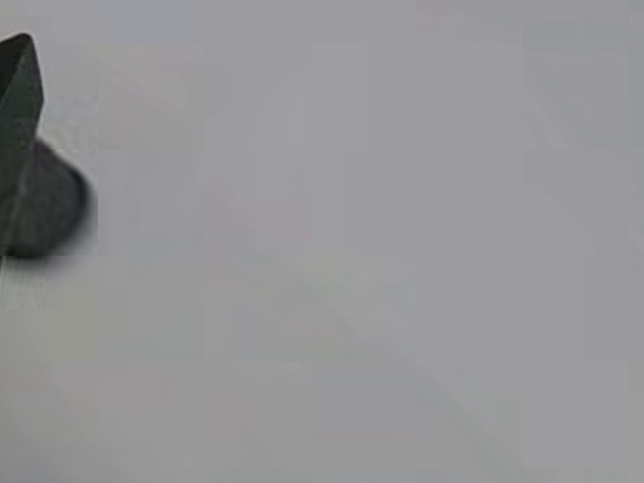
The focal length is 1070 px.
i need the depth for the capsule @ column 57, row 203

29.5 centimetres.

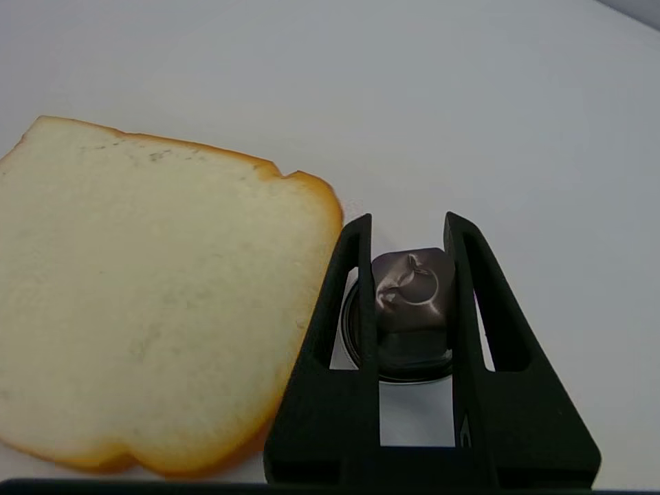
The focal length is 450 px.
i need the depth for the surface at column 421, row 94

21.9 centimetres.

